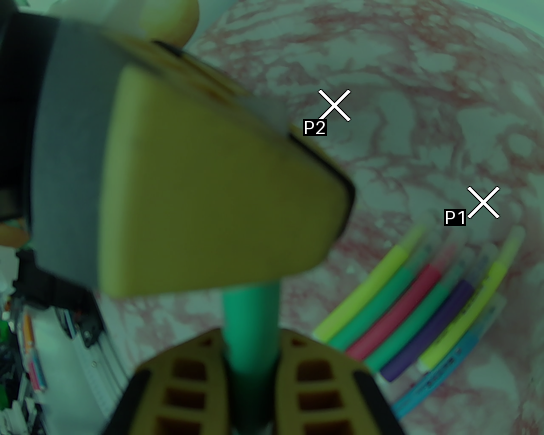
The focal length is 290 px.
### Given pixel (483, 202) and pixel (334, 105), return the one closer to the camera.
Pixel (483, 202).

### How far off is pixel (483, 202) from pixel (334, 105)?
Approximately 7.2 in.

